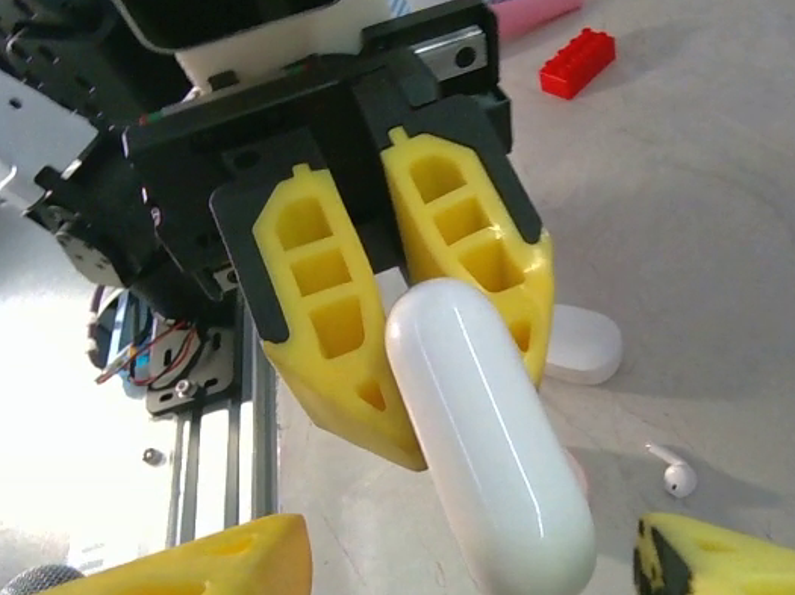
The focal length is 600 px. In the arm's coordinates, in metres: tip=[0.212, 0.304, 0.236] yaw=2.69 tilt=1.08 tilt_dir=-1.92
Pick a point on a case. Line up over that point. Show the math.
Case: pixel (492, 441)
Going straight down, the gripper lands at: (471, 545)
Offset right in the image ≈ 0.006 m
Offset up in the image ≈ 0.013 m
Image right, in the arm's axes = (cos(yaw), sin(yaw)) = (cos(2.69), sin(2.69)) = (-0.900, 0.436)
Image up, in the arm's axes = (-sin(yaw), cos(yaw)) = (-0.436, -0.900)
Move = offset right * image right + offset up * image up = 0.006 * (-0.900, 0.436) + 0.013 * (-0.436, -0.900) = (-0.011, -0.009) m
Goal = tip + move = (0.212, 0.304) + (-0.011, -0.009) = (0.201, 0.295) m
Distance to move = sqrt((-0.011)^2 + (-0.009)^2) = 0.014 m
Lined up before the move (within 0.02 m)? 0.014 < 0.02, so yes
